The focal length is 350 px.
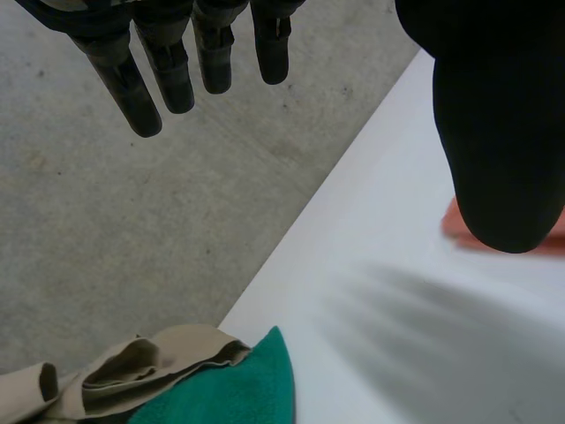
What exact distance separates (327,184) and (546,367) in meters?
0.506

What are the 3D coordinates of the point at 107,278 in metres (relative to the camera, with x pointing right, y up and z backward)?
(-0.302, -0.109, -0.591)

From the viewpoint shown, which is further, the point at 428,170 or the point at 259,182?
the point at 259,182

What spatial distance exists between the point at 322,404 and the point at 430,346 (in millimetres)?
104

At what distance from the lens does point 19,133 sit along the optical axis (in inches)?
21.45

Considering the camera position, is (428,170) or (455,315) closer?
(455,315)

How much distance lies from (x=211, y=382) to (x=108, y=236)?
1.253 feet

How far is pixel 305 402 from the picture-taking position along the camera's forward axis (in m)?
0.297

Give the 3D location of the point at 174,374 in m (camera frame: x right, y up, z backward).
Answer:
(-0.098, -0.144, -0.310)

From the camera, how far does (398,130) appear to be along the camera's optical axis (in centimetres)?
53.3

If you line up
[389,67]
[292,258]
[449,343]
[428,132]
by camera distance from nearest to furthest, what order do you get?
1. [449,343]
2. [428,132]
3. [292,258]
4. [389,67]

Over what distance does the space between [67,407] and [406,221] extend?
334 millimetres

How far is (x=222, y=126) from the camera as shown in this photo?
635 mm

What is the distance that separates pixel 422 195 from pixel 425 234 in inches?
2.41

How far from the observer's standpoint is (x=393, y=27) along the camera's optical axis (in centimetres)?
72.5

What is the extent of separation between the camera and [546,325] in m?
0.189

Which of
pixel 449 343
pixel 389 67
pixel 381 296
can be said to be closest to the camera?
pixel 449 343

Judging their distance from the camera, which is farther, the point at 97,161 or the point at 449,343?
the point at 97,161

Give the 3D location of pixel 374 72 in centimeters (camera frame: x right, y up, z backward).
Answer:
(19.0, 29.6, -71.8)

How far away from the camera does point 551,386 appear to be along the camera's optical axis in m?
0.169

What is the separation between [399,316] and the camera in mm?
274

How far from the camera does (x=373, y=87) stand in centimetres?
71.9

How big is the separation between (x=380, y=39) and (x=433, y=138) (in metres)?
0.407
